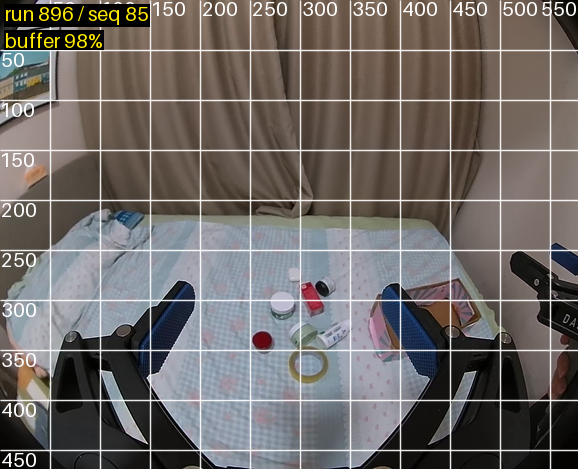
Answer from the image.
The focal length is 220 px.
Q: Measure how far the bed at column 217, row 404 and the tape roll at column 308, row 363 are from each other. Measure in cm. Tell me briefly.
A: Around 27.3 cm.
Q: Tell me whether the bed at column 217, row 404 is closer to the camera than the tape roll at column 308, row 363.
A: Yes
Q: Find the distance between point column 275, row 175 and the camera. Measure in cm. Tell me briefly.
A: Approximately 93.4 cm.
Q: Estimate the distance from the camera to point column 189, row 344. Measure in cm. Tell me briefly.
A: Estimated at 55.0 cm.
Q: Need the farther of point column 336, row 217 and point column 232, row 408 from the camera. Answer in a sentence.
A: Point column 336, row 217 is further.
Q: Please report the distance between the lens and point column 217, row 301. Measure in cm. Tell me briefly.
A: 70.1 cm.
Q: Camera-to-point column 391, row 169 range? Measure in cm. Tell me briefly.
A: 96.8 cm from the camera.
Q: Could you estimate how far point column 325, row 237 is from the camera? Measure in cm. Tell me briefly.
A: Somewhere near 100.1 cm.
